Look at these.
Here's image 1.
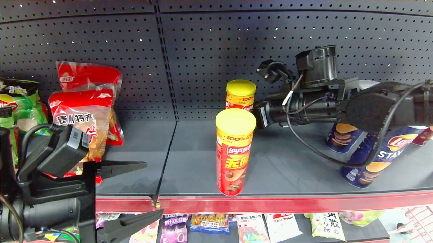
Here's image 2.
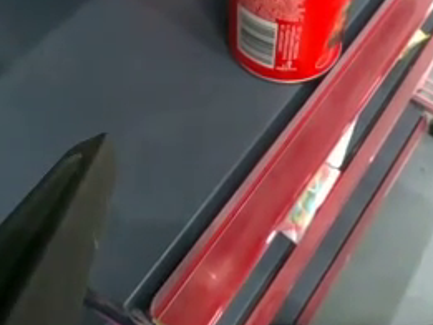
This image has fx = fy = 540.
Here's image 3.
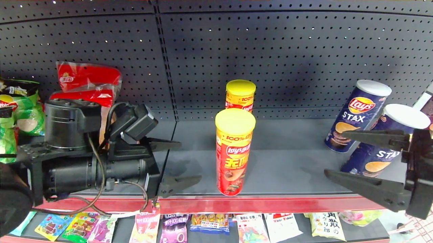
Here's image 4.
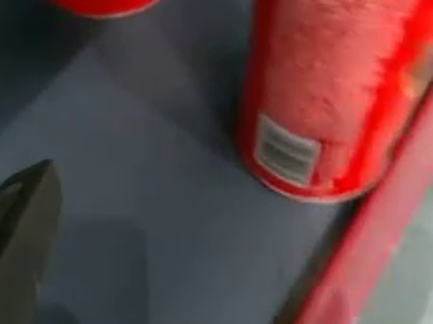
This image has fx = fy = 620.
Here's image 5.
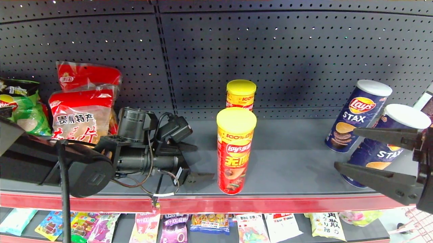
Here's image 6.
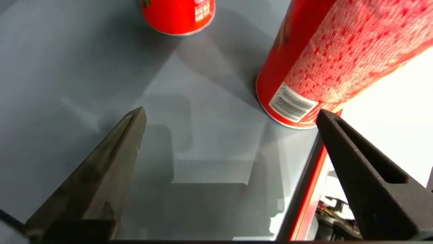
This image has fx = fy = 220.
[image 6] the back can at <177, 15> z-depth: 18 centimeters
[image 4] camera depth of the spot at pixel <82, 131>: 27 centimeters
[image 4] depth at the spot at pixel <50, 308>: 23 centimeters
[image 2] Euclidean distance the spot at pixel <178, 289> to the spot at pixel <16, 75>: 15 centimeters
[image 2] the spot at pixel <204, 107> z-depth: 30 centimeters
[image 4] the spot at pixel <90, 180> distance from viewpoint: 26 centimeters
